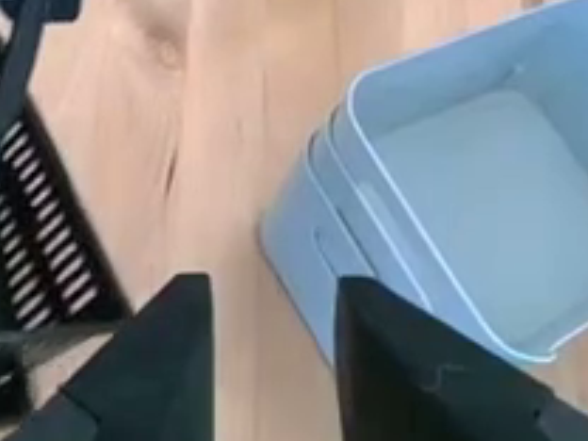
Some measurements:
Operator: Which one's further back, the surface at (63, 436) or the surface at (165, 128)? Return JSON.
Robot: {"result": "surface at (165, 128)"}
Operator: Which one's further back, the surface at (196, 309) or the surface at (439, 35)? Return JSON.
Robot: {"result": "surface at (439, 35)"}
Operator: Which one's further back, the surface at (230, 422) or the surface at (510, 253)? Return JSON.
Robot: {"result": "surface at (510, 253)"}
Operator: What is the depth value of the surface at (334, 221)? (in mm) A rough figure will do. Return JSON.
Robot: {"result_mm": 416}
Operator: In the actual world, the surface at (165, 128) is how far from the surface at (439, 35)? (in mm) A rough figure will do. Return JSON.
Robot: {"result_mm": 212}
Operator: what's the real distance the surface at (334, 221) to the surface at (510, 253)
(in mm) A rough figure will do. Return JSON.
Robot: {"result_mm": 124}
